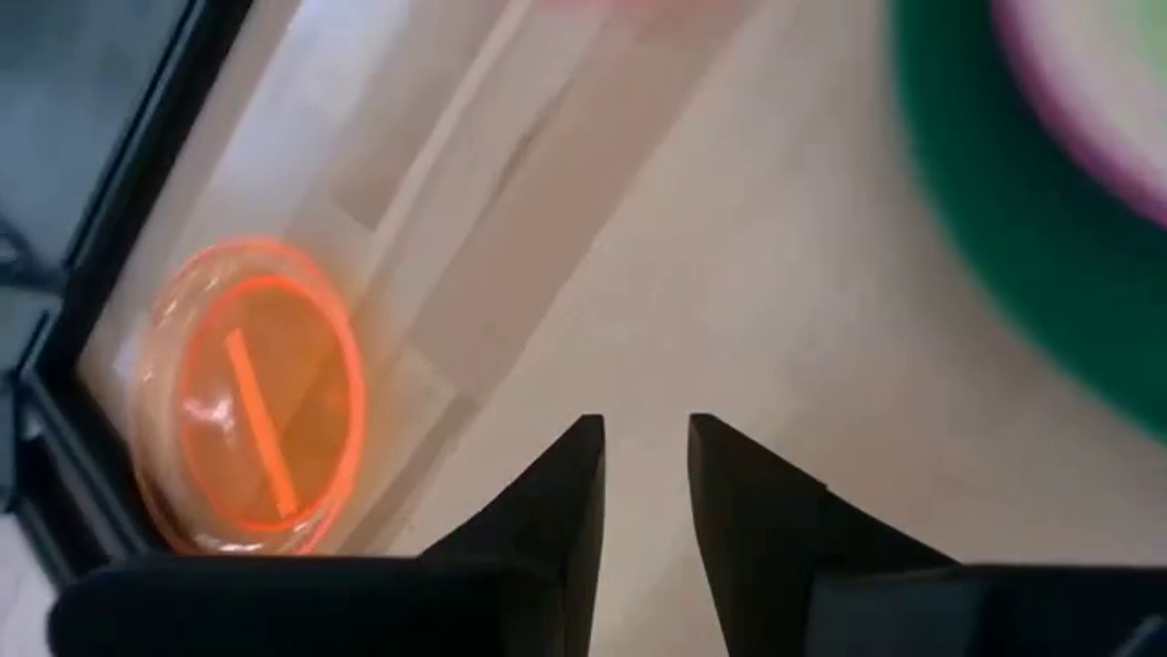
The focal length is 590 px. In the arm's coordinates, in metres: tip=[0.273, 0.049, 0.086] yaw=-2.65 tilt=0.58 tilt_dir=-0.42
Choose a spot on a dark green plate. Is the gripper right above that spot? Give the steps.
Dark green plate: at (1063, 252)
Where the gripper would land: (732, 416)
Error right in the image ≈ 0.097 m
Error up in the image ≈ 0.047 m
Image right, in the arm's axes = (cos(yaw), sin(yaw)) = (cos(-2.65), sin(-2.65)) = (-0.882, -0.472)
Image up, in the arm's axes = (-sin(yaw), cos(yaw)) = (0.472, -0.882)
Move = error right * image right + error up * image up = 0.097 * (-0.882, -0.472) + 0.047 * (0.472, -0.882) = (-0.063, -0.087) m
Target = tip + move = (0.273, 0.049) + (-0.063, -0.087) = (0.210, -0.038) m
Length of the move = sqrt((-0.063)^2 + (-0.087)^2) = 0.107 m
Lined up (within 0.02 m)? 0.107 >= 0.02, so no
